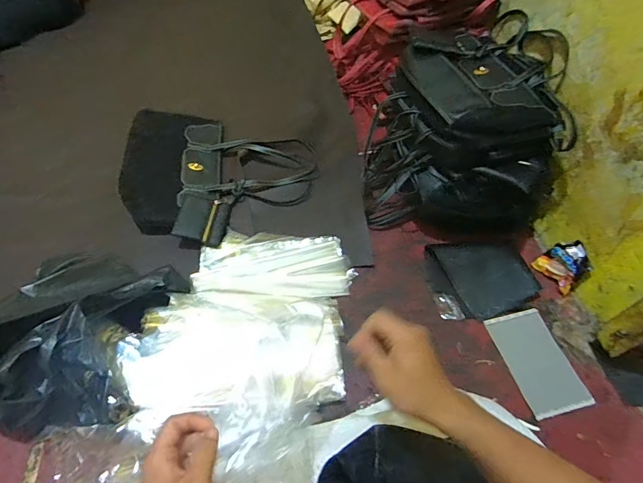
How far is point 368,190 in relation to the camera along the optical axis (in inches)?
39.83

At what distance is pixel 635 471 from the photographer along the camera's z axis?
734mm

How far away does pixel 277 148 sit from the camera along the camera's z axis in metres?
1.123

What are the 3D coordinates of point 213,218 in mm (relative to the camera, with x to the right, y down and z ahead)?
(-253, -54, 945)

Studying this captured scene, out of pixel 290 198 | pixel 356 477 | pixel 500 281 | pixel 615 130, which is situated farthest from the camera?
pixel 290 198

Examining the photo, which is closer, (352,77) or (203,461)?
(203,461)

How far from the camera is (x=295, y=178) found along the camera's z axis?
1.056 metres

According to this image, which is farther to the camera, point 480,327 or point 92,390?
point 480,327

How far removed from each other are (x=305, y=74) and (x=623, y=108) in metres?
0.954

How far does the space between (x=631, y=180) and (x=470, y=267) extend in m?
0.350

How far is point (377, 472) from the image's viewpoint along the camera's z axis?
457 millimetres

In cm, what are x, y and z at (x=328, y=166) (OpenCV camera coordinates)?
(2.0, -20.8, 111.3)

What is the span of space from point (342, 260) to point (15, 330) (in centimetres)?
61.0

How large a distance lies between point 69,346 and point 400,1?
45.16 inches

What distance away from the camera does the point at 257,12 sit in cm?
165.6

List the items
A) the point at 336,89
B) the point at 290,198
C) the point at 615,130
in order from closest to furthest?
1. the point at 615,130
2. the point at 290,198
3. the point at 336,89

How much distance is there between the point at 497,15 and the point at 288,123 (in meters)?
0.693

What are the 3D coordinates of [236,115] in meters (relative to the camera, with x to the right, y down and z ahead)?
(-0.308, -0.453, 1.459)

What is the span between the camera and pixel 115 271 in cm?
81.2

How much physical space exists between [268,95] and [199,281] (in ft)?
2.796

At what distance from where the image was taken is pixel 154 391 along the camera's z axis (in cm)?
71.4

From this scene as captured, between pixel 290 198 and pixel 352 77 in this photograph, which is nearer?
pixel 290 198

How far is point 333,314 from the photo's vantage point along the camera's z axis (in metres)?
0.813
